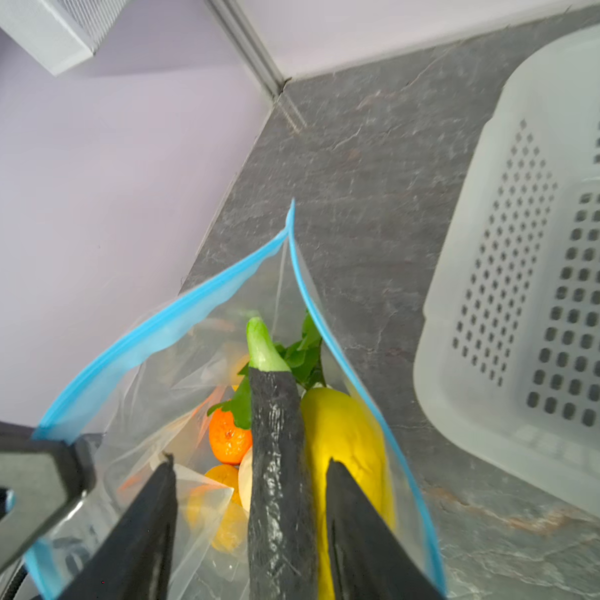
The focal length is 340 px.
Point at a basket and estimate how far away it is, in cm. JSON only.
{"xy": [569, 363], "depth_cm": 23.9}
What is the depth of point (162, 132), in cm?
57.0
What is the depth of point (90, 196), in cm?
52.1
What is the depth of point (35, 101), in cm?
45.5
